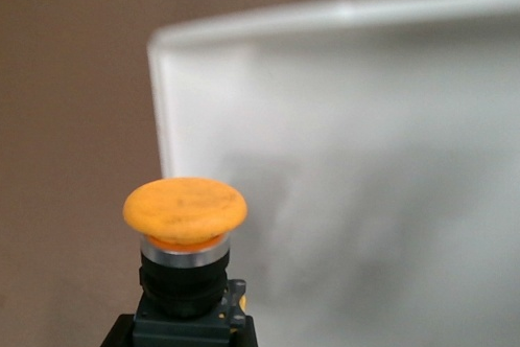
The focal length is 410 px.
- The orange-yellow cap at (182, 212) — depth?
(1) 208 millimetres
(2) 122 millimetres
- (2) 122 millimetres
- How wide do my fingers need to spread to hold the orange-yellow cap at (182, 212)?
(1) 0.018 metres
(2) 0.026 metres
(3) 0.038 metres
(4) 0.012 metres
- (3) 0.038 metres
